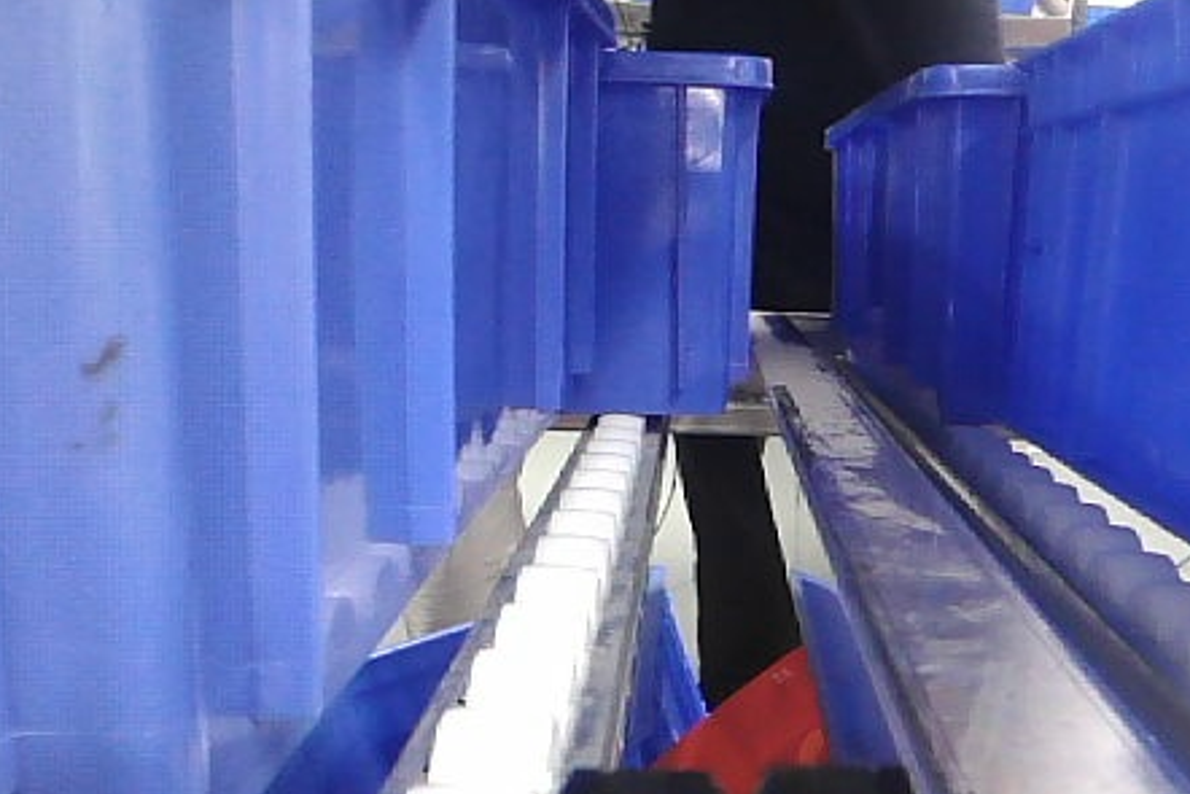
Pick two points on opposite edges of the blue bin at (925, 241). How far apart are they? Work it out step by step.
Actual size: about 15.0 cm
Endpoints: (922, 382), (929, 70)
Size in pixels = sqrt((929 - 922)^2 + (382 - 70)^2) = 312 px
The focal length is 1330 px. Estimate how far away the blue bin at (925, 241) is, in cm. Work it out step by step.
Depth = focal length * actual size / size in pixels = 1330 * 15.0 / 312 = 63.9 cm
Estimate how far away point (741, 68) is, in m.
0.66
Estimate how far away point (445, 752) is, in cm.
23.5
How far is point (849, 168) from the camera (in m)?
0.85
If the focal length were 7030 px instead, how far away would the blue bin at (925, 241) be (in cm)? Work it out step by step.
Depth = focal length * actual size / size in pixels = 7030 * 15.0 / 312 = 338.0 cm
